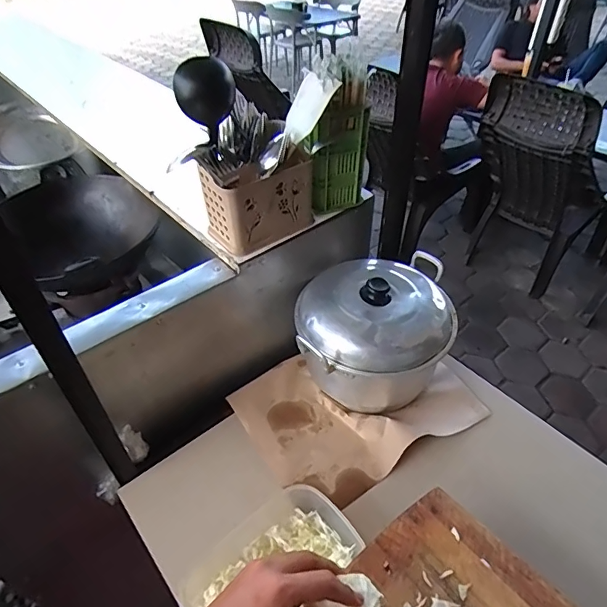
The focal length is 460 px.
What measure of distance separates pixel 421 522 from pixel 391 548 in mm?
46

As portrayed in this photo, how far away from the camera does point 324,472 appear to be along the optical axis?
2.301 feet

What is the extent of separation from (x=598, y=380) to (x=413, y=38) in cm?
185.9

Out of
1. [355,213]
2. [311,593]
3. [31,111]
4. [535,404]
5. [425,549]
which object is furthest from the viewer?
[535,404]

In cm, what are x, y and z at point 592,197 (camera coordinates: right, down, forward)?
(125.2, -46.1, 197.9)

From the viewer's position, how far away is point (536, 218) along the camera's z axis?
2.18 m

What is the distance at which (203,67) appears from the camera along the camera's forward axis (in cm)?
53.9

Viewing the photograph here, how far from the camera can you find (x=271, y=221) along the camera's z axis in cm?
68.8

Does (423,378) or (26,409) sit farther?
(423,378)

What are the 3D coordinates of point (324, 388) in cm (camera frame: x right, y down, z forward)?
(3.7, 15.1, 81.4)

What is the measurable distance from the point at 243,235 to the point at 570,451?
0.61 meters

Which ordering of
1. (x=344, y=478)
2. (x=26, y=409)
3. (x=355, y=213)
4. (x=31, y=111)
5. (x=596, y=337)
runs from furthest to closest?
(x=596, y=337) > (x=31, y=111) > (x=355, y=213) > (x=344, y=478) > (x=26, y=409)

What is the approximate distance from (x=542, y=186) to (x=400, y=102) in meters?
1.63

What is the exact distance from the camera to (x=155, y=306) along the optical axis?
2.105ft

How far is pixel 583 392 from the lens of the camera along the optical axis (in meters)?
1.90

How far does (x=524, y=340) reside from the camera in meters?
2.13

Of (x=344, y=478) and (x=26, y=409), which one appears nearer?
(x=26, y=409)

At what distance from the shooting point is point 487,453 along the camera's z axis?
73.6cm

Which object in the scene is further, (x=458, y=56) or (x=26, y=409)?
(x=458, y=56)

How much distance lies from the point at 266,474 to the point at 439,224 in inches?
94.55

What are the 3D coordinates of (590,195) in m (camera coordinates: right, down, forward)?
(1.233, -0.463, 1.966)

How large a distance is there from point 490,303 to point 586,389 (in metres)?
0.59

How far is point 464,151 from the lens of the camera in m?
2.40
